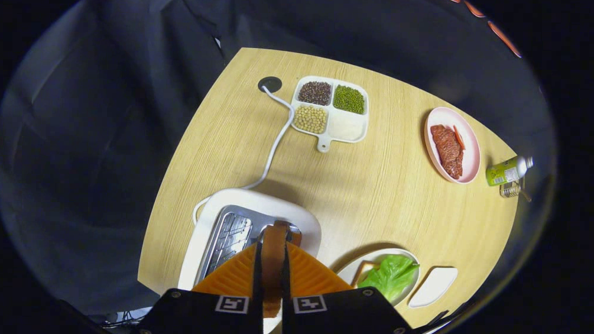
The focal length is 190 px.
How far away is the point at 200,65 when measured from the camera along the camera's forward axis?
1.967ft

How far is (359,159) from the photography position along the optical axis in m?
0.36

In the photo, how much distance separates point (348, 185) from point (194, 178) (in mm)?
304

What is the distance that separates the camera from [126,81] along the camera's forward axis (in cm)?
38.4

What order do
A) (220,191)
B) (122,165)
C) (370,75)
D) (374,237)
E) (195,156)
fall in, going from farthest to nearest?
(122,165) > (370,75) > (195,156) > (374,237) > (220,191)

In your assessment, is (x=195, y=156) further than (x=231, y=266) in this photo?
Yes

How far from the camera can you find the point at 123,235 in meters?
0.49

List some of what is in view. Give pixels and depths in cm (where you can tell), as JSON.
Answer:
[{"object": "small white tray", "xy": [433, 286]}, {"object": "leafy greens", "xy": [392, 275], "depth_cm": 26.7}, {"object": "toaster", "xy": [256, 224], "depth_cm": 17.4}, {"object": "round white plate", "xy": [352, 268], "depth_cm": 28.9}]

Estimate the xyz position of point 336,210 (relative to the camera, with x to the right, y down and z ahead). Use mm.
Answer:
(72, 88, 332)

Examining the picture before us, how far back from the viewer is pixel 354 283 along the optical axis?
0.28 metres

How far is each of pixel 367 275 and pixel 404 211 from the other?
0.15 metres

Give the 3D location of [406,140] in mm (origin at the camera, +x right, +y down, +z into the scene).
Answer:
(238, -65, 369)

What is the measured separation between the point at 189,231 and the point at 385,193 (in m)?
0.39

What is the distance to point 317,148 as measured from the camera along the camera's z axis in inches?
14.26

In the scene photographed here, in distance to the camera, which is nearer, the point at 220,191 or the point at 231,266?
the point at 231,266

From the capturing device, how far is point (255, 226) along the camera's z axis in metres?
0.17

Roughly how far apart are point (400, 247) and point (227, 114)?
1.574ft

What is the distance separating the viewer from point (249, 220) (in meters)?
0.17
